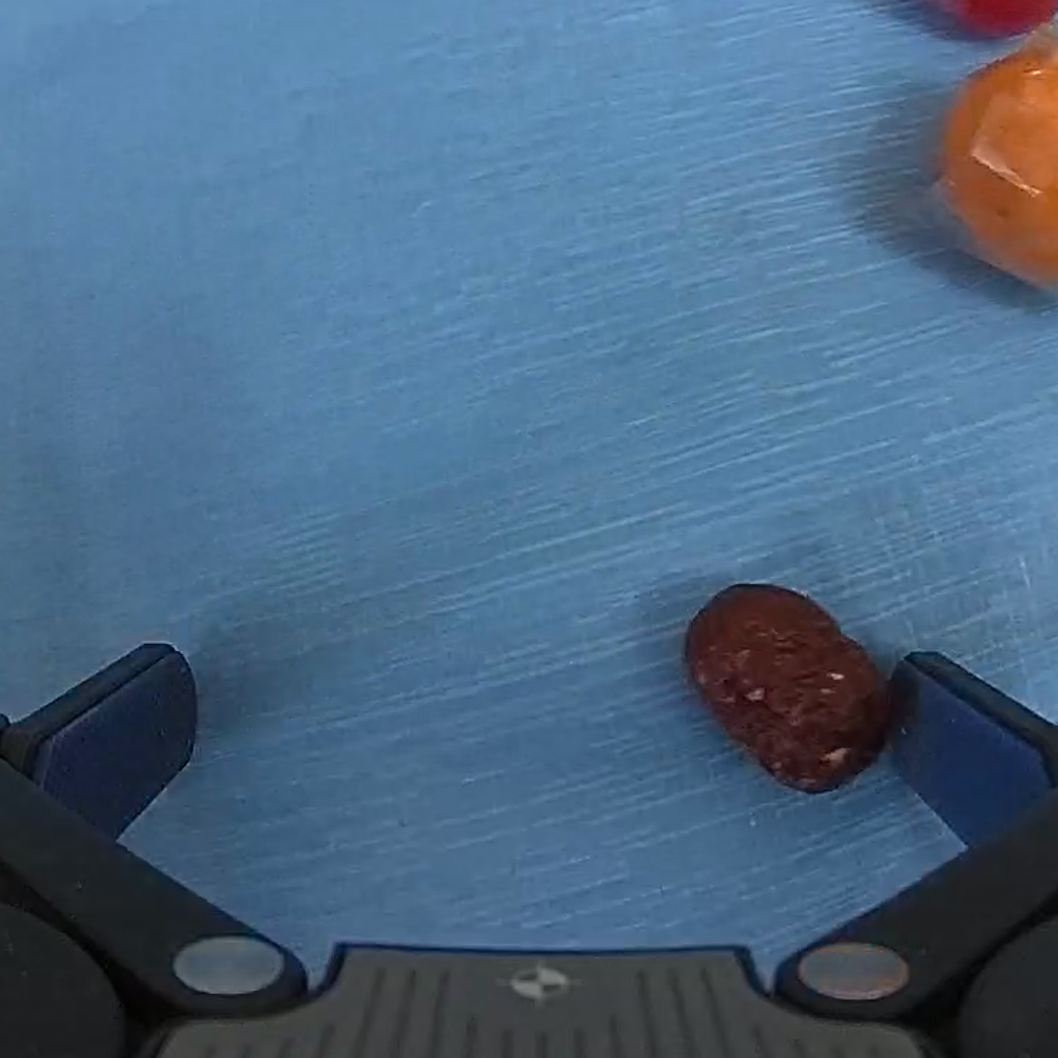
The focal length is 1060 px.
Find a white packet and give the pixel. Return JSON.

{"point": null}

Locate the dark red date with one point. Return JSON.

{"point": [787, 686]}

